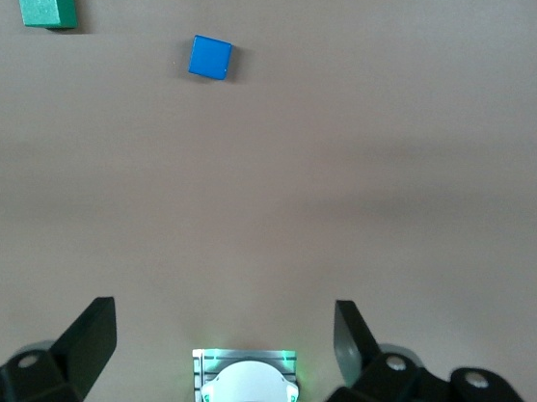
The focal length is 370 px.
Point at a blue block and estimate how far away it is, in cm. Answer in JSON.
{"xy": [209, 59], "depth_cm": 49.7}
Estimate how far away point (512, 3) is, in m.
0.52
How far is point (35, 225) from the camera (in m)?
0.62
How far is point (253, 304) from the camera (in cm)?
66.5
